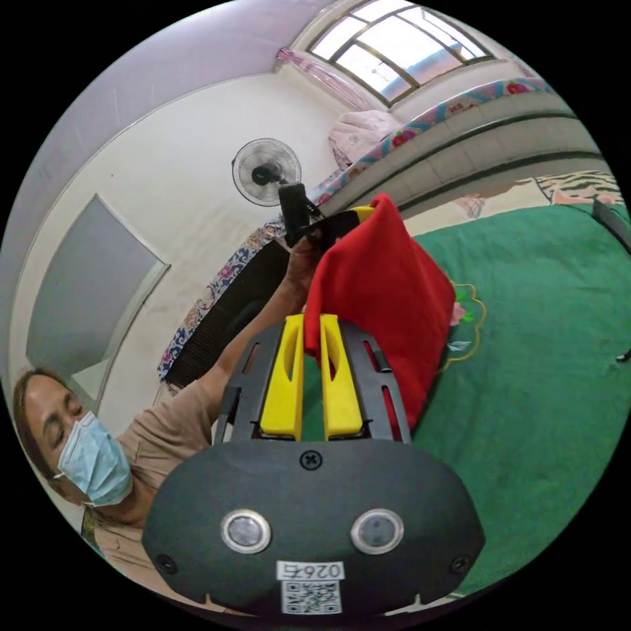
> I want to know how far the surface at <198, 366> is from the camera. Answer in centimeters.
132.9cm
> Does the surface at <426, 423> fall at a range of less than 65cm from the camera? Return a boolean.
true
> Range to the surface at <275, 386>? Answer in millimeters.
74mm
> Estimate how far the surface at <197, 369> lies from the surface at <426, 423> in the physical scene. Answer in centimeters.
163.1cm
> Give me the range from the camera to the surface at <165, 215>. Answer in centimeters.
119.0cm
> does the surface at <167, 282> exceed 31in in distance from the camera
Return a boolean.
true
